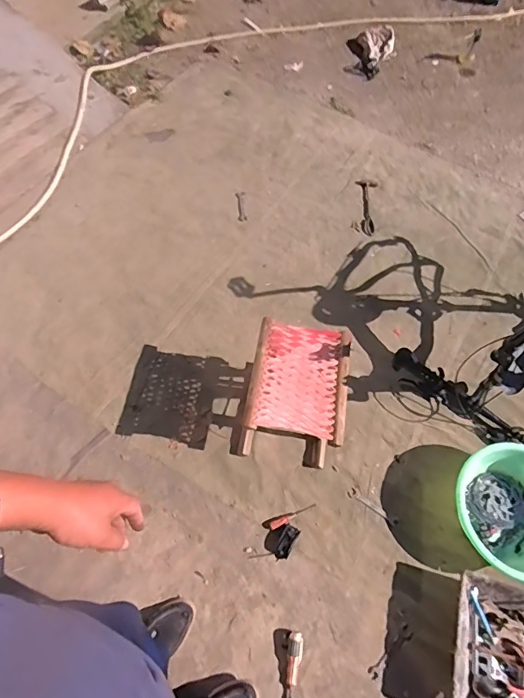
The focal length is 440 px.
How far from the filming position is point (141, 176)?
1.796 metres

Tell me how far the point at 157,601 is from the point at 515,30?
2870 mm

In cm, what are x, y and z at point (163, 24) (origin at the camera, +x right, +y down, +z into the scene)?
(-42.8, -141.5, 193.4)

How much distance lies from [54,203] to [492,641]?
6.593 feet

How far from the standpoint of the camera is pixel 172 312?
156.2 centimetres

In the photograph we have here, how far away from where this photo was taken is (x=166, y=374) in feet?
4.788

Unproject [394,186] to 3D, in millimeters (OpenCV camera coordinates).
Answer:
(516, -635, 1734)

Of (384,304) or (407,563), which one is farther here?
(384,304)

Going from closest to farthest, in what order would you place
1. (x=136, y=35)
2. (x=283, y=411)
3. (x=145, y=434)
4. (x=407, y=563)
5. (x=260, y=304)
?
(x=283, y=411), (x=407, y=563), (x=145, y=434), (x=260, y=304), (x=136, y=35)

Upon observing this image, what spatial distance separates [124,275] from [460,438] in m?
1.262

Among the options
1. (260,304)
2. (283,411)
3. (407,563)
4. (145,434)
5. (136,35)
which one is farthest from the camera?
(136,35)

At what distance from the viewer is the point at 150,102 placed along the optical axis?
1851mm

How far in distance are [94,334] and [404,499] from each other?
111.6cm

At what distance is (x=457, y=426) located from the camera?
1404 millimetres

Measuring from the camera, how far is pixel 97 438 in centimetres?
135.6

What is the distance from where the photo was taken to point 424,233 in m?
1.707

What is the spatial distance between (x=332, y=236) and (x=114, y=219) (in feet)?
2.779

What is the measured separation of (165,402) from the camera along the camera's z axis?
1.417 meters

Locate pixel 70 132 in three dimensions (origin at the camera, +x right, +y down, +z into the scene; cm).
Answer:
(-75.5, -85.5, 175.7)

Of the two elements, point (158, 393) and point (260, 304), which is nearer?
point (158, 393)

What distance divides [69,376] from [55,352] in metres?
0.104

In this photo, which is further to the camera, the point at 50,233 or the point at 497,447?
the point at 50,233

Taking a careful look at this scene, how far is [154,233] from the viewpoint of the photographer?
1.710 meters
